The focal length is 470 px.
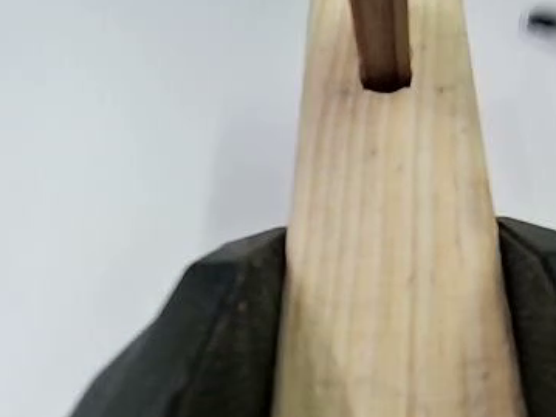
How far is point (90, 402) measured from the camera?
5.9 cm

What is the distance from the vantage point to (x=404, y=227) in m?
0.084

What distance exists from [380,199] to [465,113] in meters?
0.027

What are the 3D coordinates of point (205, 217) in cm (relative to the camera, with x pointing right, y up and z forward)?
(-3.1, -0.4, 21.2)

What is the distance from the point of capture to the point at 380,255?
82 mm

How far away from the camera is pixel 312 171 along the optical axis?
0.095 metres

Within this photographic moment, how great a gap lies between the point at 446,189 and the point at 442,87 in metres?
0.026

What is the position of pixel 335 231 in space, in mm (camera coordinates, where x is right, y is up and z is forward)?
(11, -4, 87)

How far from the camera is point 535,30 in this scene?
28.0cm

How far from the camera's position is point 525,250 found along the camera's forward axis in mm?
70

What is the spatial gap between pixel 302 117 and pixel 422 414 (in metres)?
0.064

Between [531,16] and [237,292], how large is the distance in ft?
1.029

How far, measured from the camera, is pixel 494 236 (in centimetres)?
8.0

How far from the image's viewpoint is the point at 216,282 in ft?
0.229

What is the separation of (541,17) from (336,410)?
0.314 metres

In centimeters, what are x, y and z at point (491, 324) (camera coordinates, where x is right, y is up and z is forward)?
(3.5, -1.9, 7.2)

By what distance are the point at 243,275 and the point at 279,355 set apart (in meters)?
0.018

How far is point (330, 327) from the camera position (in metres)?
0.078
